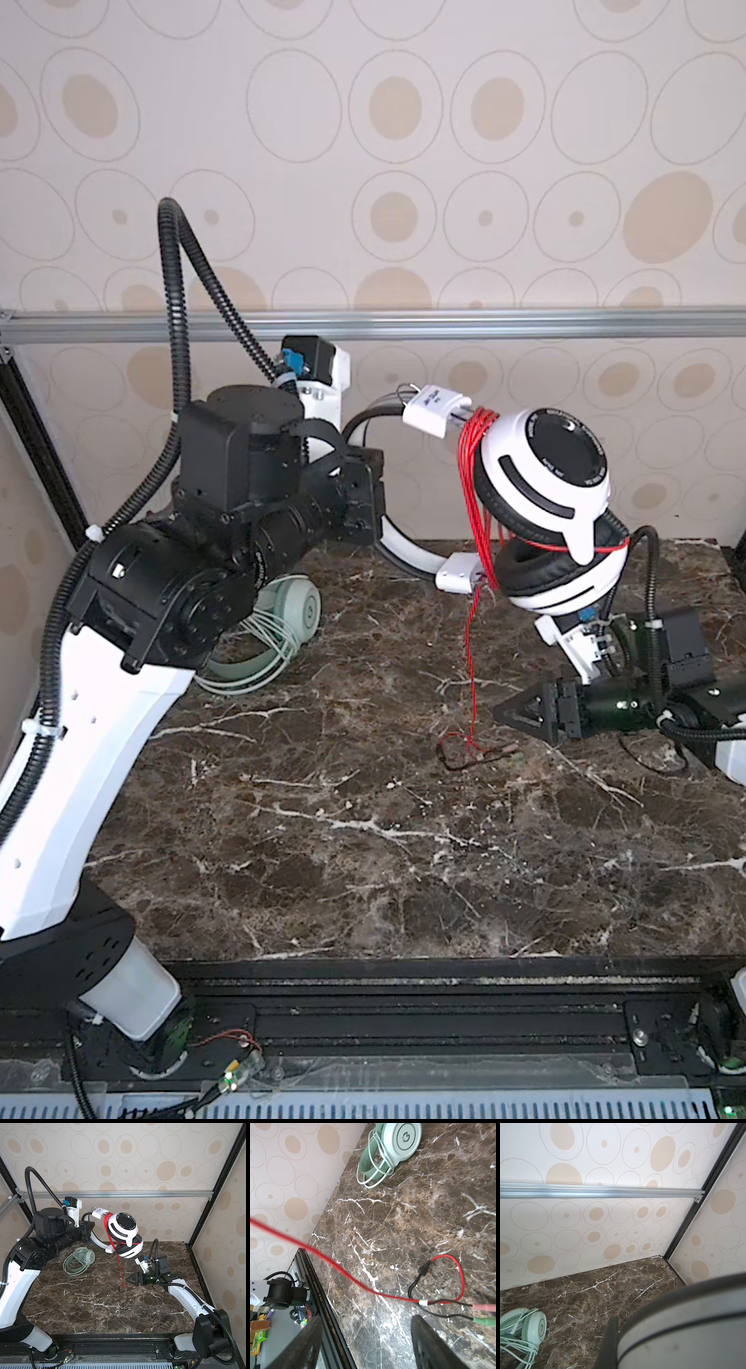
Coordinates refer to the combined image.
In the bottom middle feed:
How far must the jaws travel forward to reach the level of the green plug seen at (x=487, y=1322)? 2.4 inches.
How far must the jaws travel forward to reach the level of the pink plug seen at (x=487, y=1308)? 2.9 inches.
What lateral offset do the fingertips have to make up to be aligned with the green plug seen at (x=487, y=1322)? 6.7 inches to the right.
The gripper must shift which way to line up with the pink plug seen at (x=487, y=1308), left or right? Right.
